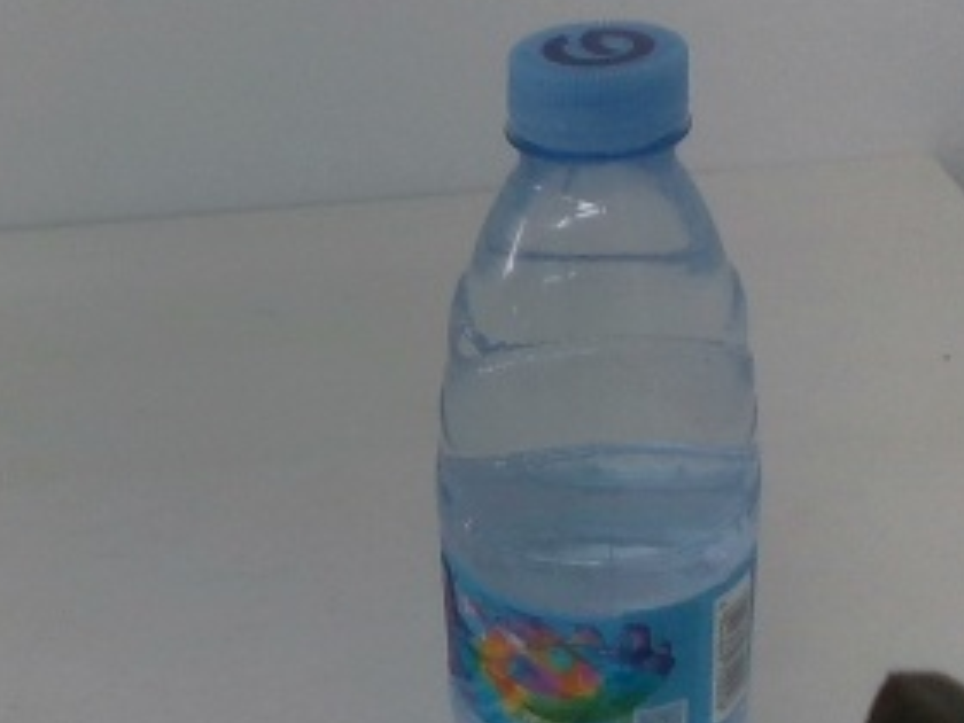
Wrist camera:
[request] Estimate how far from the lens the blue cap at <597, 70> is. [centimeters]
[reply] approx. 25.3 centimeters
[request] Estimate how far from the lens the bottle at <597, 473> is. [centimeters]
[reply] approx. 28.7 centimeters
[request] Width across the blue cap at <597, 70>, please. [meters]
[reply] approx. 0.028 meters
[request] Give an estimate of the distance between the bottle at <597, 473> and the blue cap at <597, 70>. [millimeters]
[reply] approx. 76 millimeters
